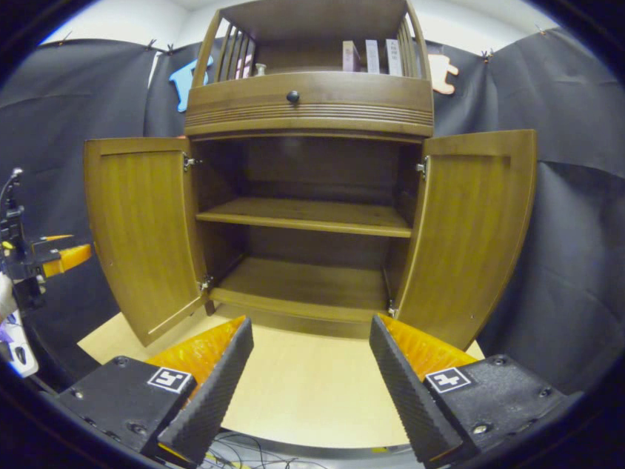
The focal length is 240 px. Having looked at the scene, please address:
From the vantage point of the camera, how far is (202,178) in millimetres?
556

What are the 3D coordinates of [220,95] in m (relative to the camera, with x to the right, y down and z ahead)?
(-0.201, -0.344, 0.402)

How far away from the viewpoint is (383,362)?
11.3 cm

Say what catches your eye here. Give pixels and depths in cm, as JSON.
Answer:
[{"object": "dark wooden shoe cabinet", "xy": [309, 108], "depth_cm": 39.8}]

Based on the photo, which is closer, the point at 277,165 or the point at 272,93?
the point at 272,93

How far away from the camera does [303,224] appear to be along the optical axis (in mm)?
505

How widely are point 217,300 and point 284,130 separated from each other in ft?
1.784

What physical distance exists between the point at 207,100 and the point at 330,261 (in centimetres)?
72.7

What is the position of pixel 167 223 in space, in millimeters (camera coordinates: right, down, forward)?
(-323, -26, 455)

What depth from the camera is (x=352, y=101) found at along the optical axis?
15.06 inches

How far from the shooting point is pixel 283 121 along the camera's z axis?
412 millimetres

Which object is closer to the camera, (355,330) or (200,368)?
(200,368)

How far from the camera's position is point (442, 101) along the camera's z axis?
777 millimetres

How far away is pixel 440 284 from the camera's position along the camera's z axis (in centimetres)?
34.6

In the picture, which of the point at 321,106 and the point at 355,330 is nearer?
the point at 321,106

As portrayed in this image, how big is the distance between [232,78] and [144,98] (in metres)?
0.640

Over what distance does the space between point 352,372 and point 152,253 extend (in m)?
0.553

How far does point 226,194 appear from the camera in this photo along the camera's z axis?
688 mm
